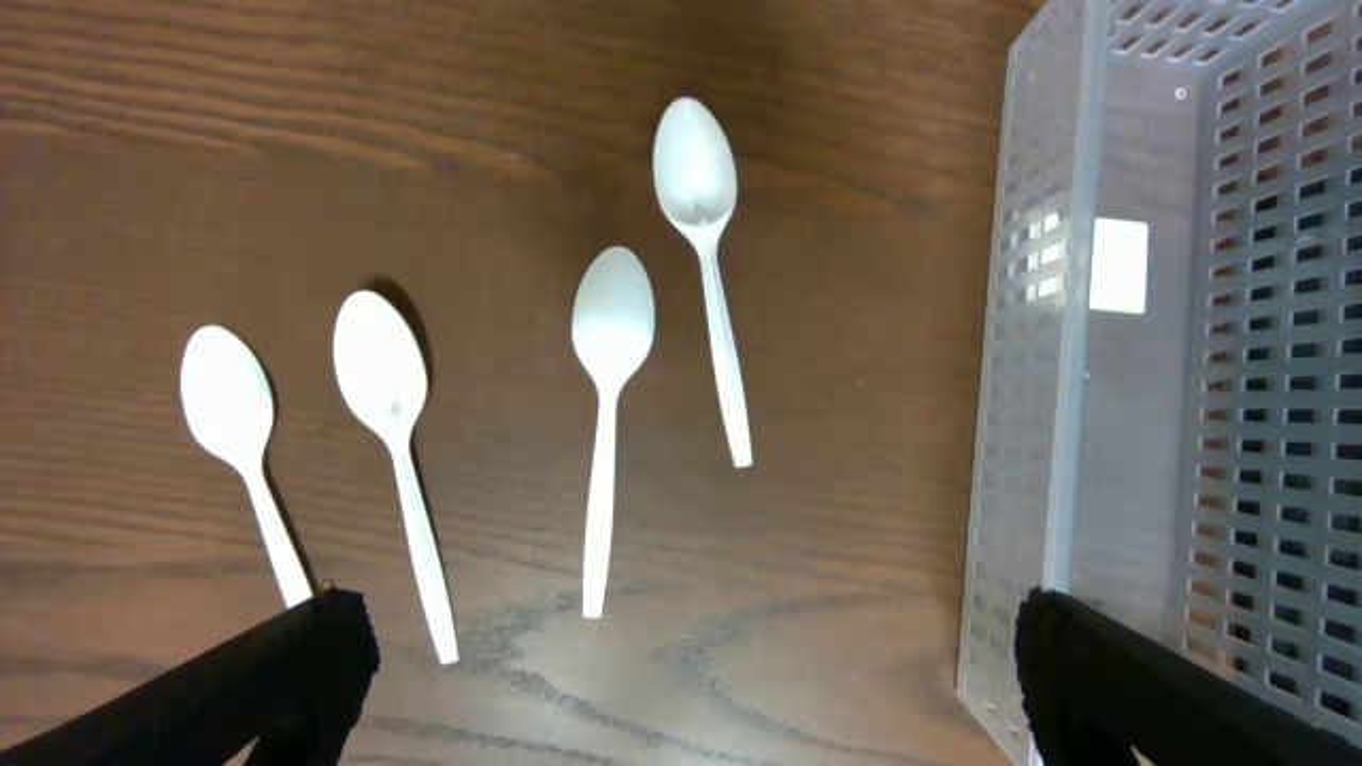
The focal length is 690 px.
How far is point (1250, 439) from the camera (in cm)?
30.2
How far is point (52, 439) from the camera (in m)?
0.303
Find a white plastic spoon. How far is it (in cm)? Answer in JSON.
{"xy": [611, 311], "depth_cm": 31.5}
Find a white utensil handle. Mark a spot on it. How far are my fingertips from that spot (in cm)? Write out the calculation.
Where the fingertips would meet: at (678, 629), depth ≈ 9.5 cm
White utensil handle: at (433, 588), depth ≈ 30.9 cm
Ahead = object depth - fingertip depth = 30.9 - 9.5 = 21.4 cm
Right of the fingertips ≈ -11.3 cm
Down from the fingertips ≈ 5.8 cm
Total distance = sqrt(ahead^2 + right^2 + down^2) = sqrt(21.4^2 + (-11.3)^2 + 5.8^2) = 24.9 cm
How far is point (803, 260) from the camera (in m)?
0.327
